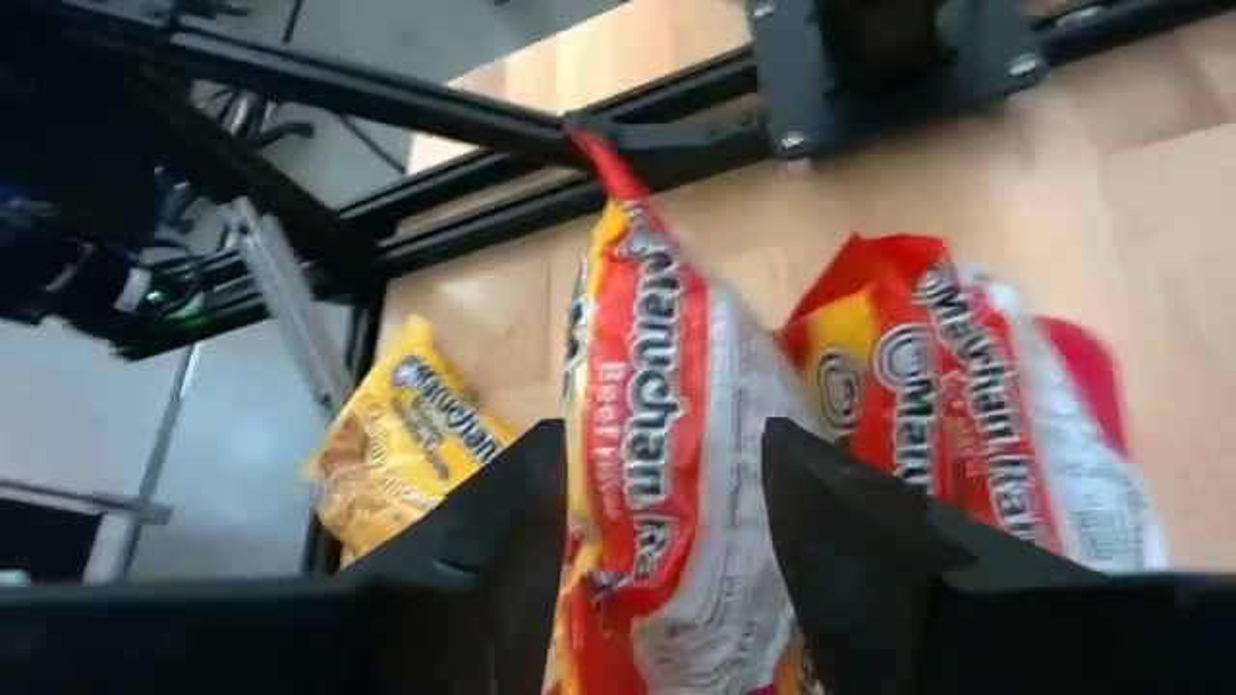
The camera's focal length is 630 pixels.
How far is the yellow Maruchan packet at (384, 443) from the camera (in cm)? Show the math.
True size ≈ 10.5 cm
Endpoints: (319, 497), (462, 380)
Apparent size = √((462 - 319)² + (497 - 380)²) = 185 px
Distance = focal length × true size / apparent size = 630 × 10.5 / 185 = 35.8 cm
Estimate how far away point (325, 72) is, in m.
0.309
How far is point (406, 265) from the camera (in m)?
0.448
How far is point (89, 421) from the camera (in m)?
2.178
